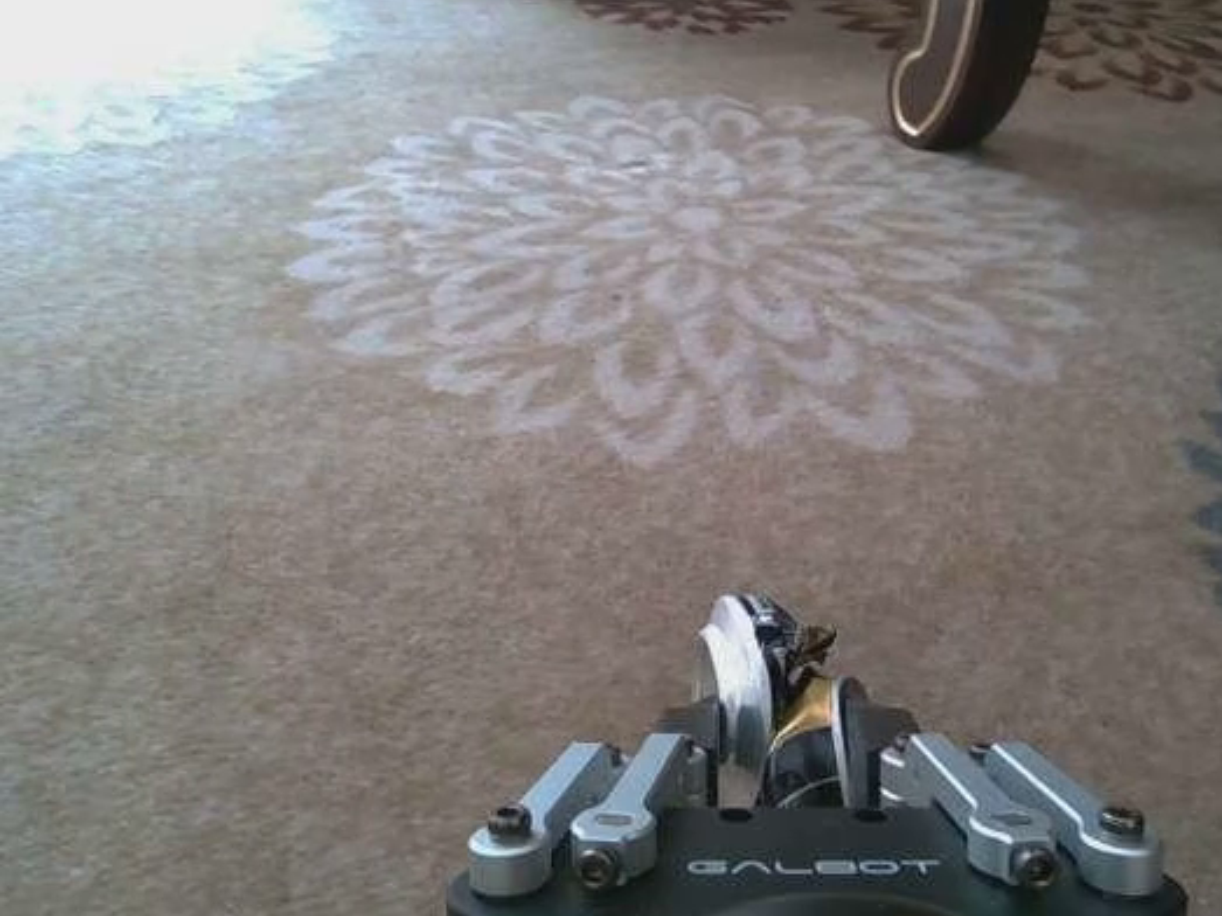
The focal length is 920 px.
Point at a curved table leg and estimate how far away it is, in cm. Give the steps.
Position in the image: (970, 47)
Endpoints: (922, 29), (1031, 64)
Span in pixels = √((1031 − 922)² + (64 − 29)²) = 114 px
Actual span ≈ 7.4 cm
Distance from the camera = focal length × actual span / span in pixels = 920 × 7.4 / 114 = 59.7 cm
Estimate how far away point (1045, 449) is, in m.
0.38
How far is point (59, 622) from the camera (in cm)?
29.1
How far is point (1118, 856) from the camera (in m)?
0.13
